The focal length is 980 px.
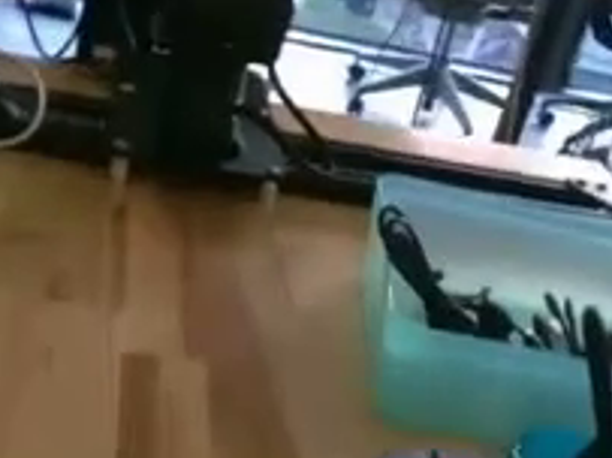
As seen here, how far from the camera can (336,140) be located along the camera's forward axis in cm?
80.2

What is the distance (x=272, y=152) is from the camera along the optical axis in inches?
28.88

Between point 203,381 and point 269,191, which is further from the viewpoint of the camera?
point 269,191

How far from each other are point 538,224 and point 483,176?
0.170 m

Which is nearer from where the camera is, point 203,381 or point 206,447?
point 206,447

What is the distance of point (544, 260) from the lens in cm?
66.6

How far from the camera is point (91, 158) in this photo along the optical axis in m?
0.708

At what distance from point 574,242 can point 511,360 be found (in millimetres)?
206

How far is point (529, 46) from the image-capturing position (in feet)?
9.363

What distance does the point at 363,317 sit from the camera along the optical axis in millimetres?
605

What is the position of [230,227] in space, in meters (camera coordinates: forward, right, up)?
(0.668, -0.050, 0.000)

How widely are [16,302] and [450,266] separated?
279mm

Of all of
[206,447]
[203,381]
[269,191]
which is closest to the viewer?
[206,447]

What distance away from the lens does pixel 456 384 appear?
49.5 centimetres

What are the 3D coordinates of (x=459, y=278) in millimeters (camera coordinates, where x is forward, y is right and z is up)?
(653, 104, -34)

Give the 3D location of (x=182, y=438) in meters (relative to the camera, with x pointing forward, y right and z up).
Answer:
(0.469, -0.059, -0.102)

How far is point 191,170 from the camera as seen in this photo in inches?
27.86

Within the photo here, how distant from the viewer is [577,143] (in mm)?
3330

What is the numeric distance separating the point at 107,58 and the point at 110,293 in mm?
361

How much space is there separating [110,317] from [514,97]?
2.554 metres

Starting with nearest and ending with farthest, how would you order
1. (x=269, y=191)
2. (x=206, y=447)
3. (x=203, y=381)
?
(x=206, y=447)
(x=203, y=381)
(x=269, y=191)

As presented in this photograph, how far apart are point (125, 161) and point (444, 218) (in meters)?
0.227
